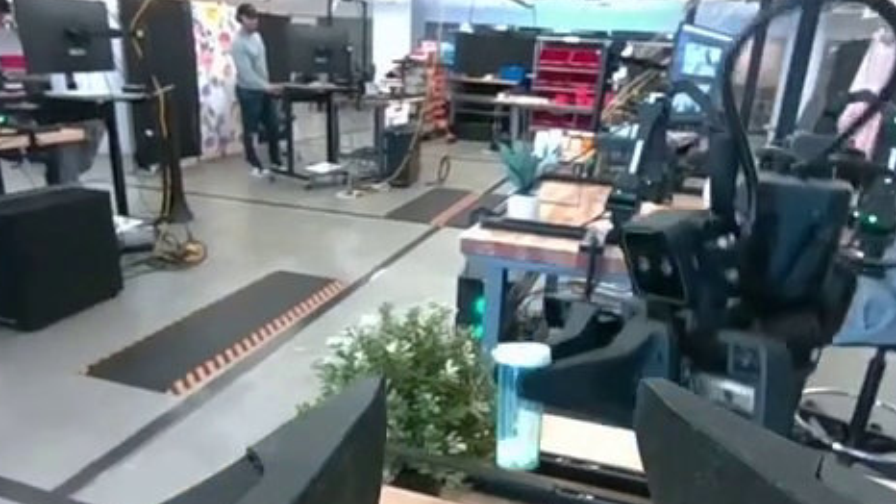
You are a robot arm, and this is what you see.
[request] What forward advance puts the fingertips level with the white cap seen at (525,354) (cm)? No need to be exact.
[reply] about 18 centimeters
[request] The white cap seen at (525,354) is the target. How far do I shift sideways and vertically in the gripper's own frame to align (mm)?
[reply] right: 17 millimeters / down: 73 millimeters
